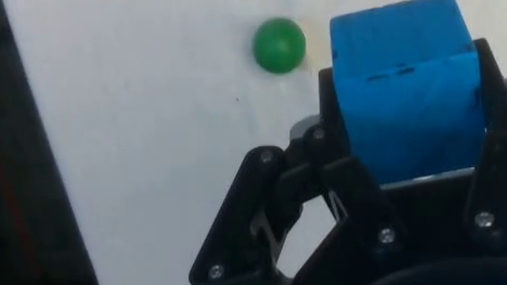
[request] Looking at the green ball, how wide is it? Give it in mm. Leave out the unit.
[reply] 41
